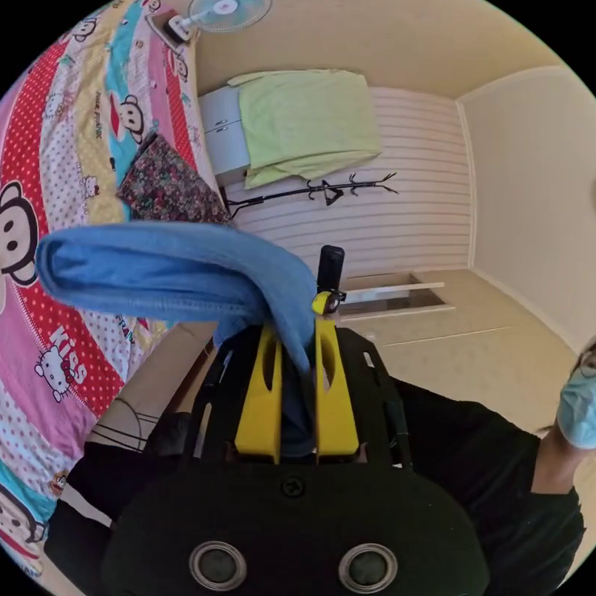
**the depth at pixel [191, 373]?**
It's about 146.6 cm away.

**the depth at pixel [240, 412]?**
It's about 6.7 cm away.

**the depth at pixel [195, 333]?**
It's about 167.1 cm away.

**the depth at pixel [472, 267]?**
It's about 228.5 cm away.

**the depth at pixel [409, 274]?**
It's about 249.2 cm away.

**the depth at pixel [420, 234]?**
It's about 225.8 cm away.

